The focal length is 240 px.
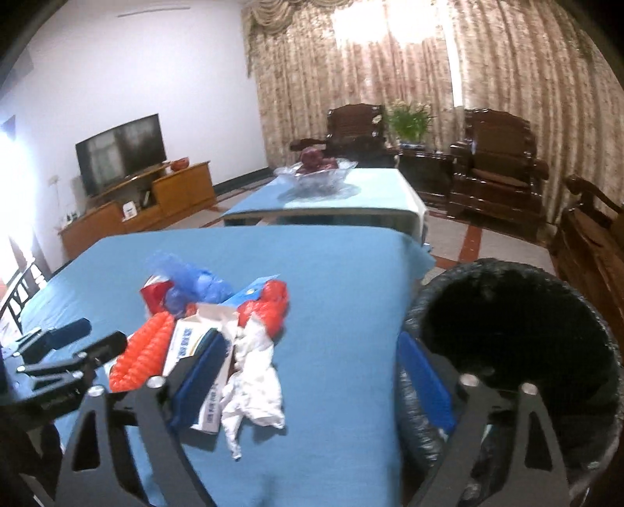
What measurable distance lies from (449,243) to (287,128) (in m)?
3.00

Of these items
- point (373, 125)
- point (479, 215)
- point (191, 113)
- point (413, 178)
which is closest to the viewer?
point (479, 215)

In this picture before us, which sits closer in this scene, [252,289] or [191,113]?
[252,289]

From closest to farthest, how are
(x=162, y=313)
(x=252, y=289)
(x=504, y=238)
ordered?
(x=162, y=313)
(x=252, y=289)
(x=504, y=238)

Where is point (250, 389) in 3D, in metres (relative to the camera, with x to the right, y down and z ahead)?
(-0.053, 0.107, 0.181)

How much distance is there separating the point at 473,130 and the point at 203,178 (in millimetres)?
3124

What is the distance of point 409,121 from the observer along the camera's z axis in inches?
66.09

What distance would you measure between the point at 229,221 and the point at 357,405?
0.67 meters

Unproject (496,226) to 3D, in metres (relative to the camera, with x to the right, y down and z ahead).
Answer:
(1.473, -0.311, 1.482)

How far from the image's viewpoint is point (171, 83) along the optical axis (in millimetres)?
2073

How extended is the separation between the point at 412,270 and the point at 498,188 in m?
1.60

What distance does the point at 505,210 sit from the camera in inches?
51.88

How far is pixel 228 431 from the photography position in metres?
0.16

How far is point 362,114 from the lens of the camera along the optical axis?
228.3 cm

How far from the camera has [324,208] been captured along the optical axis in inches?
24.42

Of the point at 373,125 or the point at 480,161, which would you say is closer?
the point at 480,161

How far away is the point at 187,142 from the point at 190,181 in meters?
0.67

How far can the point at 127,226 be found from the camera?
6.713 feet

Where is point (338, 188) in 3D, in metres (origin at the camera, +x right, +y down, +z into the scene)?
(0.082, -0.243, 0.723)

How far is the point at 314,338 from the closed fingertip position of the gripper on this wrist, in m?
0.14

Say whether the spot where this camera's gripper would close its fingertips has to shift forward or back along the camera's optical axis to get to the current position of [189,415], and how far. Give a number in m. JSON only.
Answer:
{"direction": "back", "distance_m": 0.062}

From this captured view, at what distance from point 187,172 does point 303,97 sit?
74.59 inches

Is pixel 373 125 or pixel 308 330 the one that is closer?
pixel 308 330

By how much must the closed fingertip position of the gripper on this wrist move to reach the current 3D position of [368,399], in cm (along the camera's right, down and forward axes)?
(4.9, 8.4, 5.8)

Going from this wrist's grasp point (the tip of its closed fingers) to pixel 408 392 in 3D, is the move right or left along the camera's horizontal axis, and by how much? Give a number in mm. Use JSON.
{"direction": "right", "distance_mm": 75}

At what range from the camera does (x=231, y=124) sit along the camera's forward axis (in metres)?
3.08

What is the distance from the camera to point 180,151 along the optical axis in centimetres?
258.8
